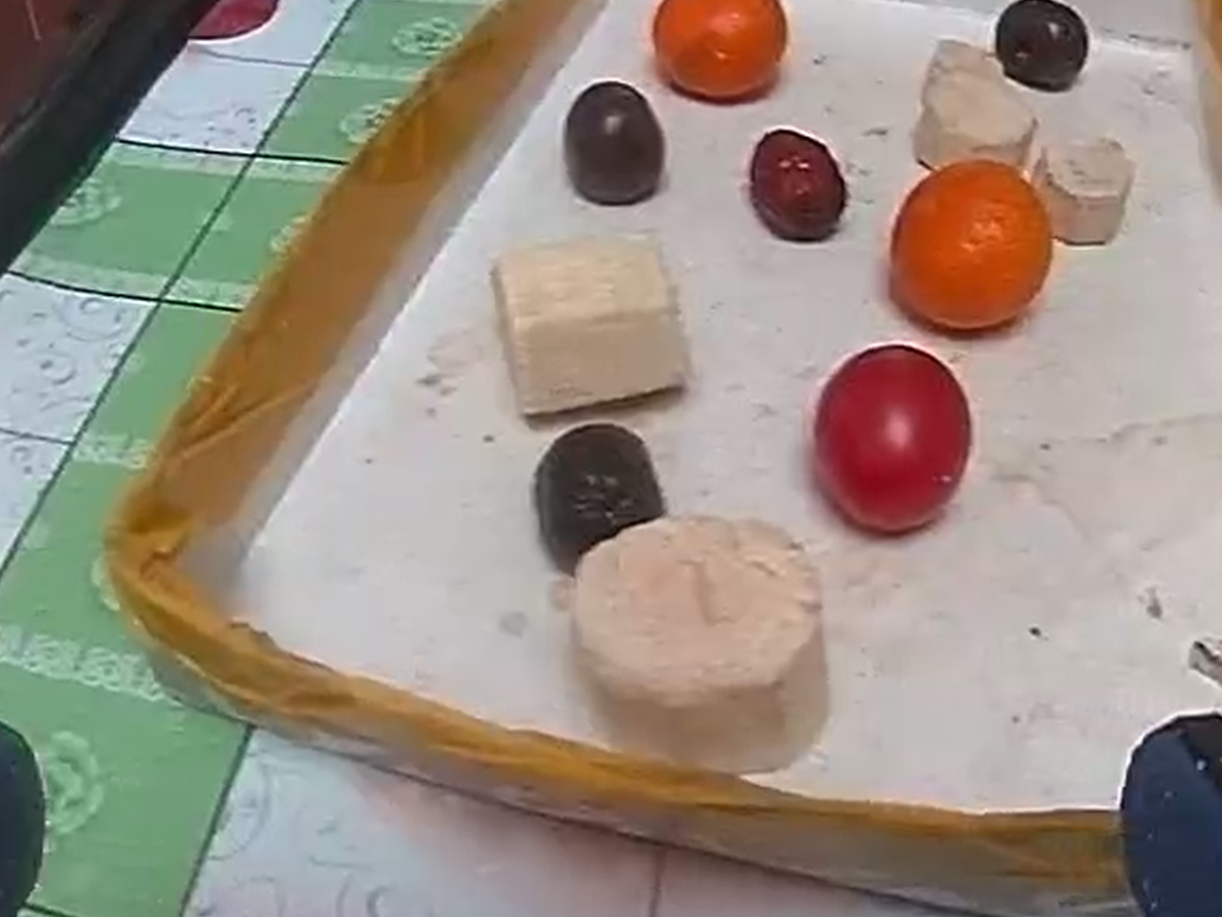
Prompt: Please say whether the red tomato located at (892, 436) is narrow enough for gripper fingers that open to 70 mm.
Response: Yes.

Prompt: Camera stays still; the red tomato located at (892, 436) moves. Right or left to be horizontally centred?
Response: left

